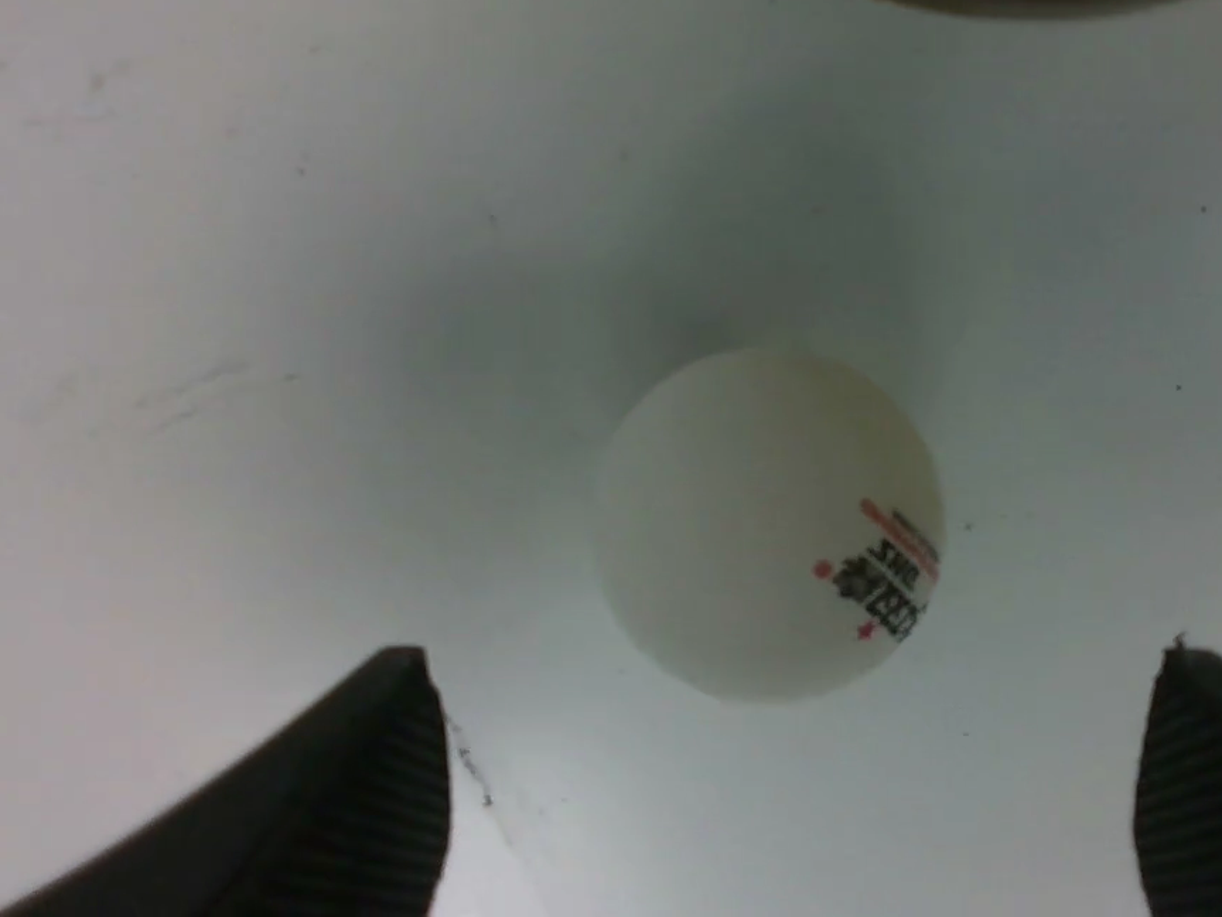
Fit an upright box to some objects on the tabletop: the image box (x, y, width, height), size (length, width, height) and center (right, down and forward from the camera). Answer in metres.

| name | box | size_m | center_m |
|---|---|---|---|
| white ping pong ball | [595, 350, 348, 350] | [0.035, 0.034, 0.039] | [0.017, 0.006, 0.142] |

